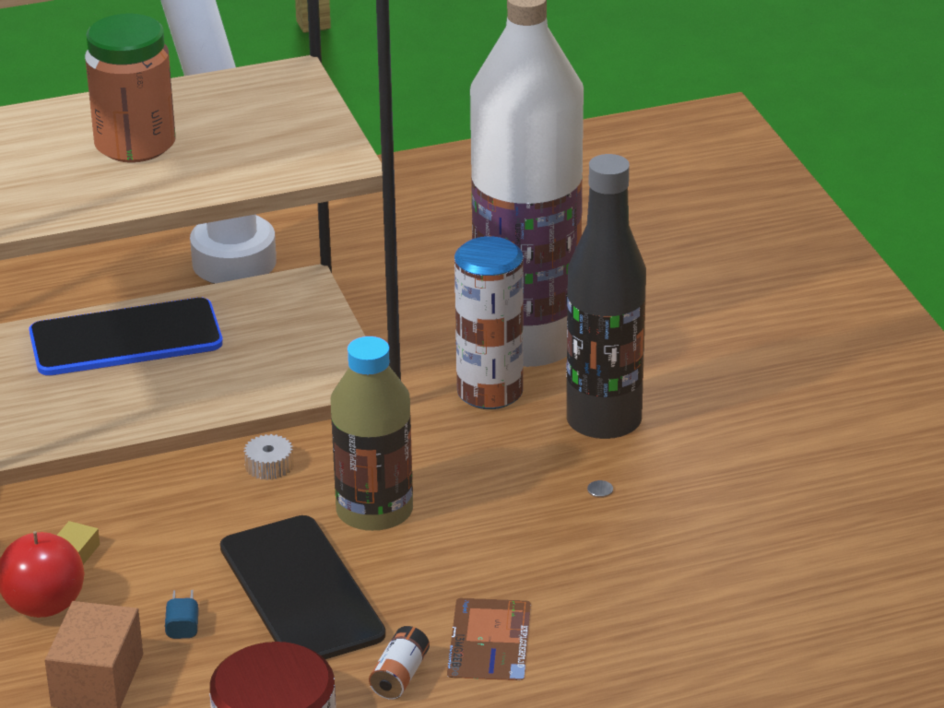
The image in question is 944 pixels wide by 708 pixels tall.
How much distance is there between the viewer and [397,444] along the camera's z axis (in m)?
1.996

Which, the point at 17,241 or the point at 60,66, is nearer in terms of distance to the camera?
the point at 17,241

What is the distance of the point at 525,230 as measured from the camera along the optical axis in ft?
6.996

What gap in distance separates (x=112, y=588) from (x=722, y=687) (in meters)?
0.450

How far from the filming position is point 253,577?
1974 mm

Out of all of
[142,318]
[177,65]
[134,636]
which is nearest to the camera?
[134,636]

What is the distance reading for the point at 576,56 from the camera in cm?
436.8

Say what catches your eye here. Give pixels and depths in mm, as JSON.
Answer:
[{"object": "battery", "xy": [399, 662], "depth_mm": 1870}, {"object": "phone", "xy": [302, 587], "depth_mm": 1964}]

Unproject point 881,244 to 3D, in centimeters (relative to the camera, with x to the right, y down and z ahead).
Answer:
(58.7, -15.7, 389.1)

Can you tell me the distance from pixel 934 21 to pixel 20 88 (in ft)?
4.875

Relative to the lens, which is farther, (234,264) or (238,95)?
(234,264)

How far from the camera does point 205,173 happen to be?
2.045 meters

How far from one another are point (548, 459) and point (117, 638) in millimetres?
401

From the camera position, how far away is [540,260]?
2.150 metres

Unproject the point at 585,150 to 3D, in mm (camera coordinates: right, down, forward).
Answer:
(104, -186, 2491)

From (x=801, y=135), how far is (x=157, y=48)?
226.2 centimetres

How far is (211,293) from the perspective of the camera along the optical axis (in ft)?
7.465

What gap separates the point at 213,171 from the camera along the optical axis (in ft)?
6.716
